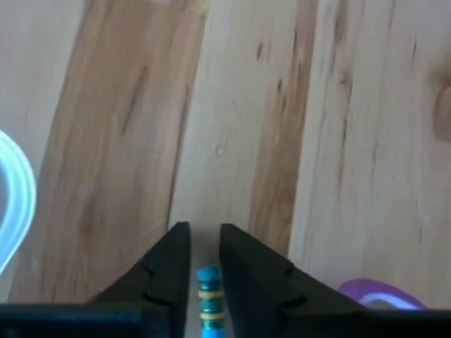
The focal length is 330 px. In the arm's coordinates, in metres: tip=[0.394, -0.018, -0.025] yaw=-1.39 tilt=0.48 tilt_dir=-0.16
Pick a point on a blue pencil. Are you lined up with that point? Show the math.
Blue pencil: at (208, 303)
Spot straight below the gripper: (205, 241)
Gap right in the picture ≈ -0.001 m
Gap up in the picture ≈ -0.020 m
Picture right, in the arm's axes = (cos(yaw), sin(yaw)) = (cos(-1.39), sin(-1.39)) = (0.180, -0.984)
Picture up, in the arm's axes = (-sin(yaw), cos(yaw)) = (0.984, 0.180)
Move = gap right · picture right + gap up · picture up = -0.001 · (0.180, -0.984) + (-0.020) · (0.984, 0.180) = (-0.020, -0.003) m
Target = tip + move = (0.394, -0.018) + (-0.020, -0.003) = (0.374, -0.021) m
Distance to move = √((-0.020)² + (-0.003)²) = 0.02022 m
Lined up (within 0.02 m)? 0.02022 ≥ 0.02, so no
